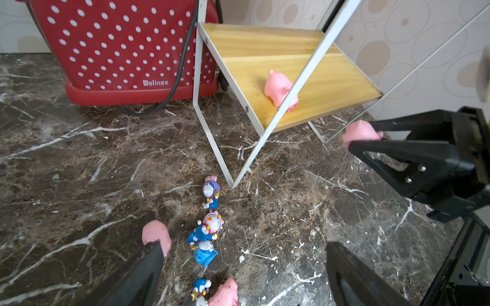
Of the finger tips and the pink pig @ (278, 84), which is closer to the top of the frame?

The pink pig @ (278, 84).

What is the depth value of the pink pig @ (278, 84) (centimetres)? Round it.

About 20 cm.

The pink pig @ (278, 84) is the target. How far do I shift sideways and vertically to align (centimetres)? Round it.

Right: 4 cm; up: 6 cm.

